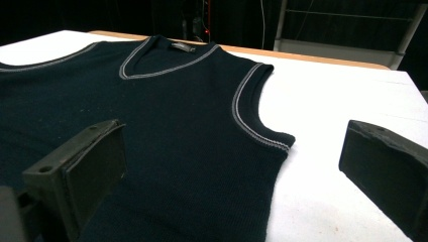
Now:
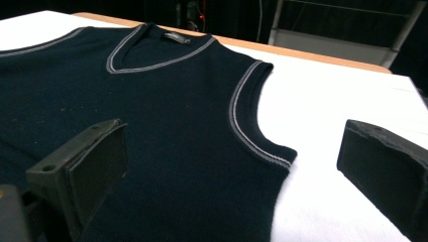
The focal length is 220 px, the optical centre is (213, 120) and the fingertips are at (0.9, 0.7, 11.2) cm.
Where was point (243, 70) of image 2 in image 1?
[245, 71]
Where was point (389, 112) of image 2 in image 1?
[387, 104]
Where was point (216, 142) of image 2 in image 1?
[220, 132]
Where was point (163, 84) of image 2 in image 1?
[170, 86]
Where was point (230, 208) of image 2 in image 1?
[232, 186]
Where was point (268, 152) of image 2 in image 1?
[267, 138]
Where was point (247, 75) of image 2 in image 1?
[249, 75]
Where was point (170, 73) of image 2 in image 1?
[177, 77]
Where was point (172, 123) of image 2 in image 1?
[179, 118]
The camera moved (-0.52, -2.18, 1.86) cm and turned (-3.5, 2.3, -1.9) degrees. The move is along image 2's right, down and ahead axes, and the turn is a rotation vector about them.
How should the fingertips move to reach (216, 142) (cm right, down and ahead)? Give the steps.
In image 1: (220, 132)
Lens distortion: small
Without the rotation = (220, 132) rotated by (3.5, -2.3, 1.9) degrees = (211, 119)
Shift in y = 119 - 142 = -23 px
Pixels from centre = 119 - 120 = -1 px
Depth = (focal length * move down - pixels from centre * move ahead) / shift = (220 * (-2.18) - (-1) * 1.86) / (-23) = (-479.6 - (-1.86)) / (-23) = -477.74 / (-23) = 20.8 cm
Right of the camera = (x - centre x) * depth / focal length = (216 - 213) * 20.8 / 220 = 0.3 cm
Down from the camera = (y - centre y) * depth / focal length = (142 - 120) * 20.8 / 220 = 2.1 cm
Offset = (right, down, depth) - fingertips = (0.3, 2.1, 20.8) - (0.9, 0.7, 11.2) = (-0.6, 1.4, 9.6) cm
Between the fingers? no
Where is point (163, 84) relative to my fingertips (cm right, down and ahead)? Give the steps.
In image 1: (170, 86)
Lens distortion: small
Without the rotation = (170, 86) rotated by (3.5, -2.3, 1.9) degrees = (162, 70)
Shift in y = 70 - 84 = -14 px
Pixels from centre = 70 - 120 = -50 px
Depth = (focal length * move down - pixels from centre * move ahead) / shift = (220 * (-2.18) - (-50) * 1.86) / (-14) = (-479.6 - (-93)) / (-14) = -386.6 / (-14) = 27.6 cm
Right of the camera ≈ -6.4 cm
Down from the camera ≈ -4.6 cm
Offset = (right, down, depth) - fingertips = (-6.4, -4.6, 27.6) - (0.9, 0.7, 11.2) = (-7.3, -5.3, 16.4) cm
Between the fingers? no
